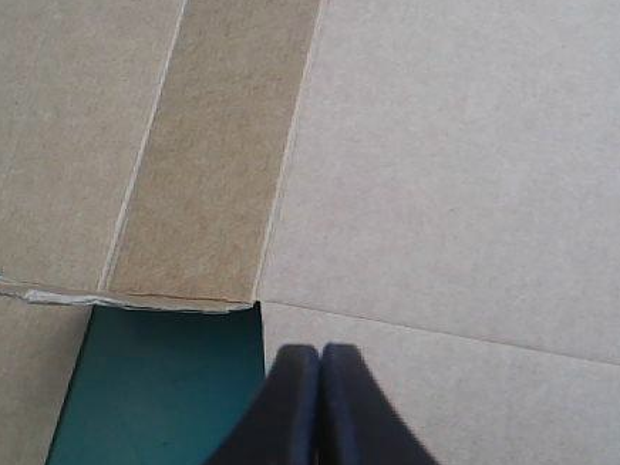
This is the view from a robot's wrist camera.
Tell me how far into the scene the spot at (313,283) sits, measured from the camera. Tell me briefly. -> I'd estimate 287 mm.
Estimate how far from the lens the spot at (245,433) is. Tell me briefly. -> About 89 mm.
Which of the spot at (162,2) or the spot at (326,457) is the shorter distance from the camera? Tell me briefly. -> The spot at (326,457) is nearer the lens.
What's the range from the camera to the spot at (552,181)? Tell me briefly. -> Roughly 269 mm from the viewpoint.
In this picture, how far from the camera is the spot at (73,364)? Tell me briefly. -> The depth is 311 mm.
Tell me if the spot at (481,215) is nearer to the camera than 100 mm. Answer yes or no. -> no
